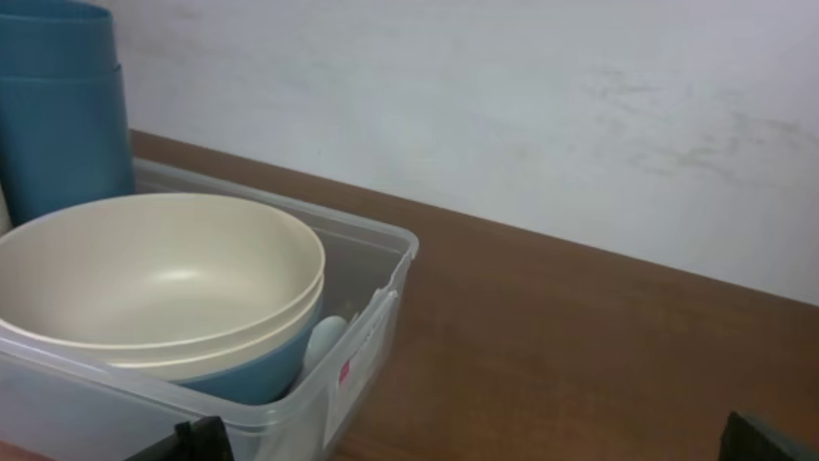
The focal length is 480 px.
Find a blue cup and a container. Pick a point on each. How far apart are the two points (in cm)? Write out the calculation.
Blue cup: pixel (60, 121), depth: about 27.5 cm
Container: pixel (83, 411), depth: about 20.9 cm
Offset across the image: about 16.1 cm
Depth offset = 27.5 - 20.9 = 6.6 cm
Total distance = sqrt(offset across the image^2 + depth offset^2) = sqrt(16.1^2 + 6.6^2) = 17.4 cm
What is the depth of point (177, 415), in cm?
18.6
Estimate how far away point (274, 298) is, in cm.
34.1
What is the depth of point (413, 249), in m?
0.314
